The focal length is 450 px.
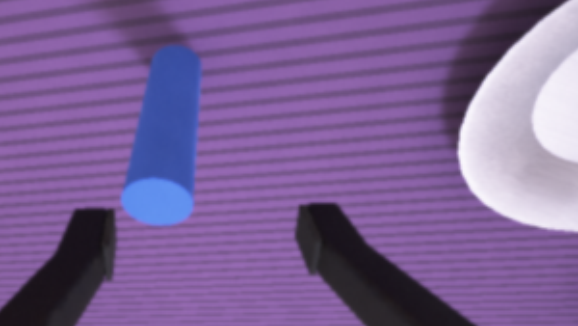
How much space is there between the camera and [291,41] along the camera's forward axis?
184mm

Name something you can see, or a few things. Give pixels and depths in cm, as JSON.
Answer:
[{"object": "cylinder", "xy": [166, 139], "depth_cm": 13.9}]

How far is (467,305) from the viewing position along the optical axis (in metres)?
0.349

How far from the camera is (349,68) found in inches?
7.77

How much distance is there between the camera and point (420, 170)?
0.248 meters

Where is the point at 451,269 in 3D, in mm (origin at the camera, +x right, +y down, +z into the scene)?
(91, 60, 316)

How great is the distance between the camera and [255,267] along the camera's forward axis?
30.2cm

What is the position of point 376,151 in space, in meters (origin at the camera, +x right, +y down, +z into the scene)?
(0.039, -0.007, 0.235)

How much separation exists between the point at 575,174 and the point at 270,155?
0.138 metres

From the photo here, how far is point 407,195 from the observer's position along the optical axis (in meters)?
0.262

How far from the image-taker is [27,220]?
0.824 ft

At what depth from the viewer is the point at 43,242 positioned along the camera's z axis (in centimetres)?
26.7
